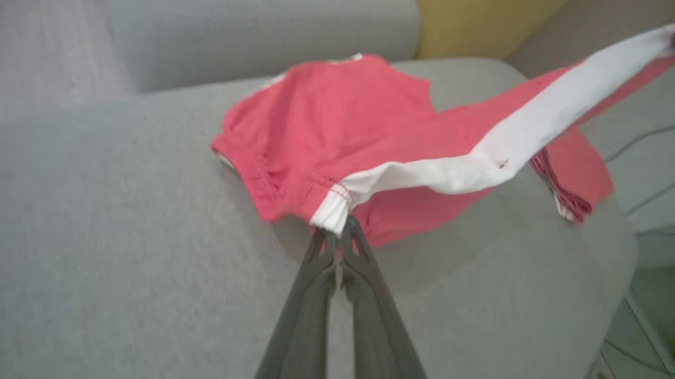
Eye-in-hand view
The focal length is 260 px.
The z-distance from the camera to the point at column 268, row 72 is 42 cm.
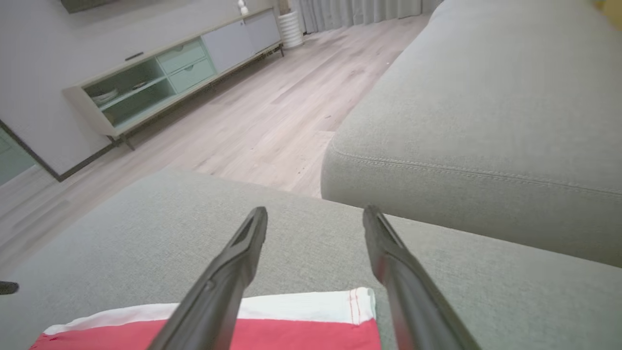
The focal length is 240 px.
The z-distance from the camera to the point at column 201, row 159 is 135 cm.
